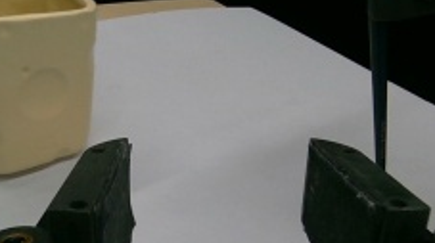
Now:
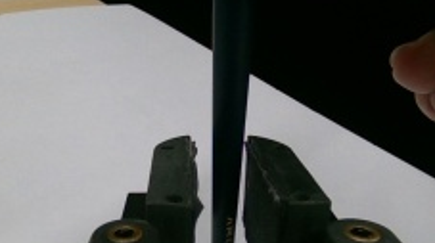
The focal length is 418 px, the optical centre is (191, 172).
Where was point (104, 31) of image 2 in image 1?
[232, 29]
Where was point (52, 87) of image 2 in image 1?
[201, 69]
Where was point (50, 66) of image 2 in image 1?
[196, 54]
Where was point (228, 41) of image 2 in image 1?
moved
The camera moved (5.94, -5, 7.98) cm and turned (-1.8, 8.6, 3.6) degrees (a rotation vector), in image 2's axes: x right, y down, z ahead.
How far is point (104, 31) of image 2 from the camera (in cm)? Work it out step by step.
Same point in image 1: (232, 29)
Lens distortion: small
Corrected for the turn = (232, 29) rotated by (1.8, -8.6, -3.6) degrees = (160, 14)
Disparity in x = 160 - 104 = 56 px
Pixels from centre = 160 - 191 = -31 px
Depth = (focal length × move right - pixels from centre × move ahead) / disparity = (418 × 5.94 - (-31) × 7.98) / 56 = (2482.92 - (-247.38)) / 56 = 2730.3 / 56 = 48.8 cm
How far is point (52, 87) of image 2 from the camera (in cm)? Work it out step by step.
Same point in image 1: (201, 69)
Lens distortion: small
Corrected for the turn = (201, 69) rotated by (1.8, -8.6, -3.6) degrees = (131, 56)
Disparity in x = 131 - 52 = 79 px
Pixels from centre = 131 - 191 = -60 px
Depth = (focal length × move right - pixels from centre × move ahead) / disparity = (418 × 5.94 - (-60) × 7.98) / 79 = (2482.92 - (-478.8)) / 79 = 2961.72 / 79 = 37.5 cm
